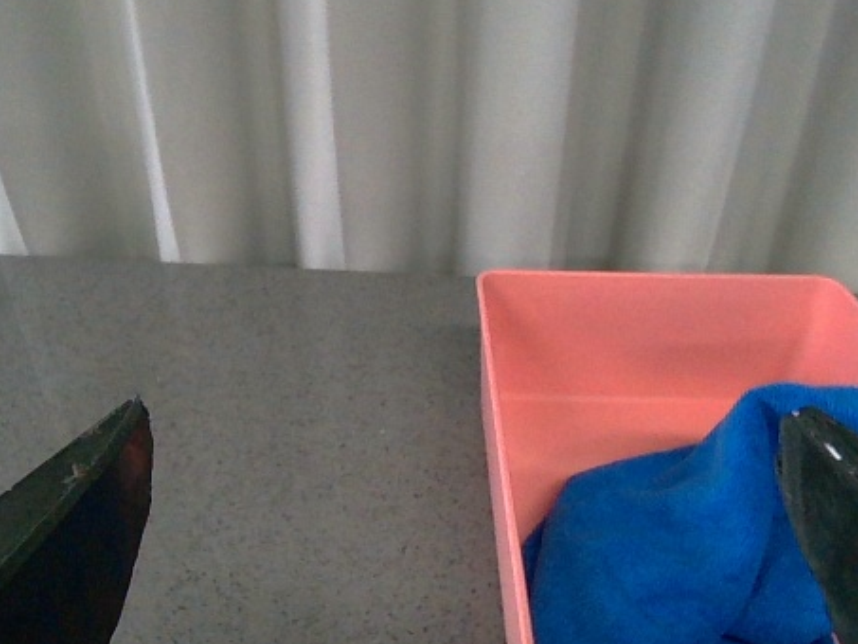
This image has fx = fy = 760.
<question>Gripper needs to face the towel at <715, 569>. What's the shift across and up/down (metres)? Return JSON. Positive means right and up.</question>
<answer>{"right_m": 0.143, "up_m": -0.231}</answer>
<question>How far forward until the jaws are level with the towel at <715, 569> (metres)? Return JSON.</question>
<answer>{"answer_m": 0.154}</answer>
